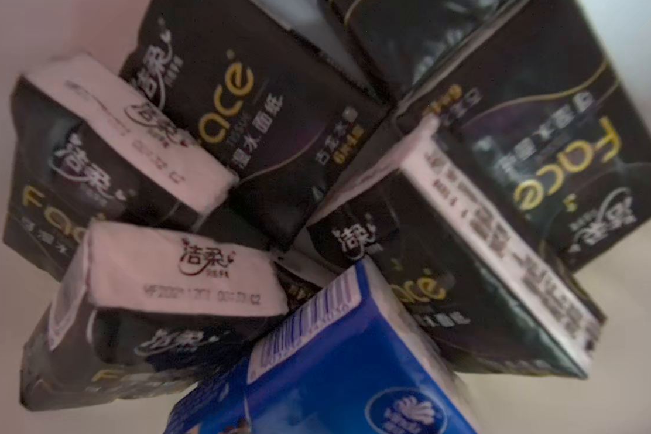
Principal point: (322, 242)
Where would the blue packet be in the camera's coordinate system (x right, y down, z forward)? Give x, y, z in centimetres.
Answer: 0.0, 4.1, 9.1
